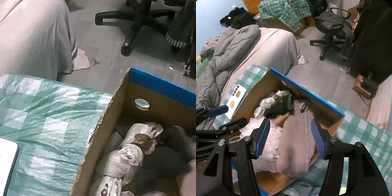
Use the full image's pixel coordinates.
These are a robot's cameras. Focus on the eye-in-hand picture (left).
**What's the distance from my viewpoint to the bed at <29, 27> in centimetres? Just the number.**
80.4

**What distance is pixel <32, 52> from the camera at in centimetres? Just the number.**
82.2

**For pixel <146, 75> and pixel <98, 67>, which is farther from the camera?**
pixel <98, 67>

